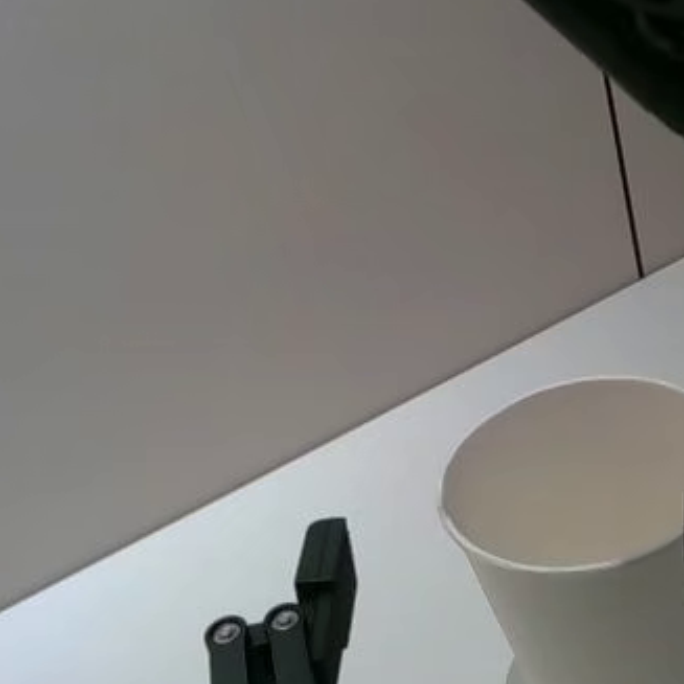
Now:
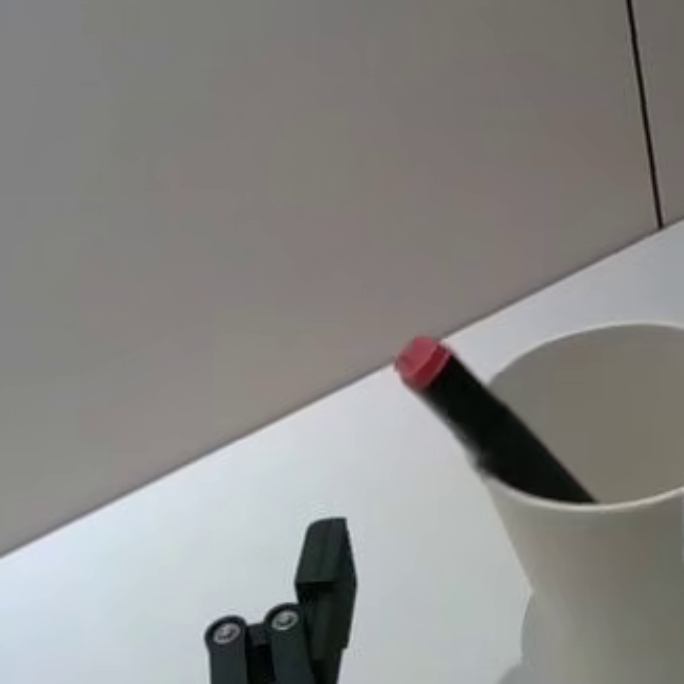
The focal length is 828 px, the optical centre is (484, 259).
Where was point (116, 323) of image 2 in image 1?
[109, 380]
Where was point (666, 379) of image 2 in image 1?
[635, 433]
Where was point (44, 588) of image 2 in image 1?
[36, 644]
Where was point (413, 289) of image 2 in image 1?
[398, 342]
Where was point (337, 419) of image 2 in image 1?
[325, 470]
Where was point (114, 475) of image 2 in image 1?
[106, 530]
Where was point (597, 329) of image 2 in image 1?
[569, 386]
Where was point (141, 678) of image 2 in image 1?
out of view
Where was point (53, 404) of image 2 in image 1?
[47, 461]
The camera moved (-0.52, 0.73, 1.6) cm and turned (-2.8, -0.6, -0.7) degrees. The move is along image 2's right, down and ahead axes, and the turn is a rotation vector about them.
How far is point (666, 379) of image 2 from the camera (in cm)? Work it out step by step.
In image 1: (635, 433)
Lens distortion: small
With the camera's turn undone = (635, 433) rotated by (2.8, 0.6, 0.7) degrees = (641, 393)
Disparity in x = 641 - 666 = -25 px
Pixels from centre = 641 - 484 = 157 px
Depth = (focal length * move right - pixels from centre * move ahead) / disparity = (828 * (-0.52) - 157 * 1.6) / (-25) = (-430.56 - 251.2) / (-25) = -681.76 / (-25) = 27.3 cm
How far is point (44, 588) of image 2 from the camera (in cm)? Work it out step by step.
In image 1: (36, 644)
Lens distortion: small
With the camera's turn undone = (36, 644) rotated by (2.8, 0.6, 0.7) degrees = (52, 589)
Disparity in x = 52 - 44 = 8 px, too small to triangulate
Depth by eye ~ 37.8 cm
